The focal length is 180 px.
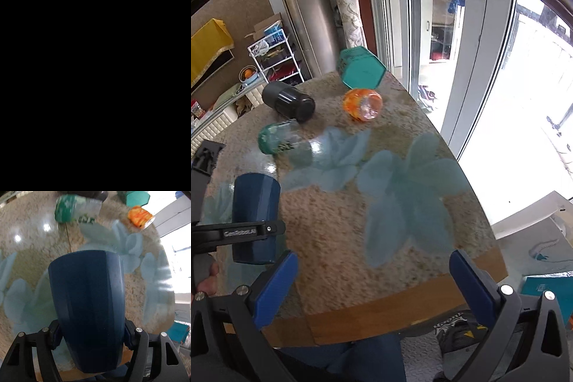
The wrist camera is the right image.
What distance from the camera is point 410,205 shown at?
0.884 feet

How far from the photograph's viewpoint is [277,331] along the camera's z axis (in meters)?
0.194

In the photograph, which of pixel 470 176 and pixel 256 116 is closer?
pixel 256 116

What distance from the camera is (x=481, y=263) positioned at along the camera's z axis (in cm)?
22.5

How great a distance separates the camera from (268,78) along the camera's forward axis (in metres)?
1.170

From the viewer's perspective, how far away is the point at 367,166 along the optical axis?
30.1 cm

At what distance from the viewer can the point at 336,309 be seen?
8.39 inches

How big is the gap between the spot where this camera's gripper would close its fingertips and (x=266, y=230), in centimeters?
11.6

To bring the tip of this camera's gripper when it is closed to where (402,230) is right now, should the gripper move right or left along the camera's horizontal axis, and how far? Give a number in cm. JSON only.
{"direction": "right", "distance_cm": 3.4}

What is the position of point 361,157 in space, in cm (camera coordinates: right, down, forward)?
(-3.6, -5.7, 30.9)

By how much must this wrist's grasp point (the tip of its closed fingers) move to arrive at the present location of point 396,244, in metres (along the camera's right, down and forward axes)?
(0.024, 0.033, 0.121)

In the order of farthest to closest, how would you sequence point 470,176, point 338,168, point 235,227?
1. point 470,176
2. point 338,168
3. point 235,227

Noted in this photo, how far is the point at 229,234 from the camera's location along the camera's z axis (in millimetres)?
108

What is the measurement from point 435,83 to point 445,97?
0.218 m

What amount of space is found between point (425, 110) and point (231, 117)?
1.949m

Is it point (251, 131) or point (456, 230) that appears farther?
point (251, 131)

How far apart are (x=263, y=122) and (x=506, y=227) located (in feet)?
2.256

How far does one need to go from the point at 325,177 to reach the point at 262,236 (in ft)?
0.555

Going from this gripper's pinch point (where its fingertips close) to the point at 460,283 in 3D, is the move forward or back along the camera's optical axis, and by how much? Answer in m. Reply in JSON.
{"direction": "back", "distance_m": 0.035}

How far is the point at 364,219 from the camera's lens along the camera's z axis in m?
0.265

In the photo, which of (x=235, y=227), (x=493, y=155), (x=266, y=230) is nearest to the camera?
(x=235, y=227)

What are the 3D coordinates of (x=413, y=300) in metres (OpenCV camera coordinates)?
(0.046, 0.151, 0.213)

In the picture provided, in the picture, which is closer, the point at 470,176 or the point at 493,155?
the point at 493,155

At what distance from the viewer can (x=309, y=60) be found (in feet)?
3.848

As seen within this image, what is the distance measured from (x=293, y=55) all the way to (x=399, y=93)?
52.23 inches

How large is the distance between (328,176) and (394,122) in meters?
0.165

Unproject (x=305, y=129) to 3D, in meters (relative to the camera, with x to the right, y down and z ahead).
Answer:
(-0.163, -0.134, 0.351)
